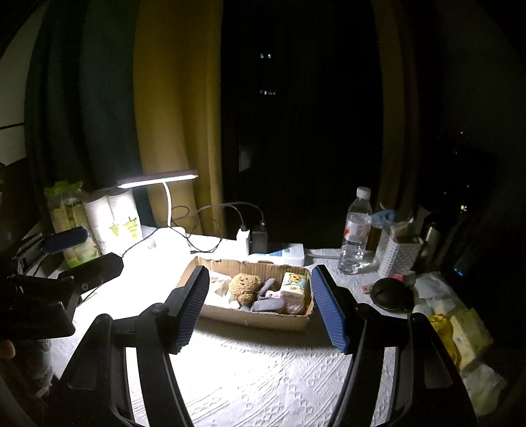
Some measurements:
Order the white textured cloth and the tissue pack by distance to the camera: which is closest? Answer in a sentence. The closer one is the white textured cloth.
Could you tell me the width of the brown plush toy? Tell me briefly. Best guess: 5.9cm.
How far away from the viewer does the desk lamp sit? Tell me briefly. Roughly 32.9cm from the viewpoint.
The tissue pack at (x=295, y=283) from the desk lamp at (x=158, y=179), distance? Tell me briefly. approx 31.9cm
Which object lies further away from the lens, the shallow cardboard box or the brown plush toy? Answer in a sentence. My answer is the brown plush toy.
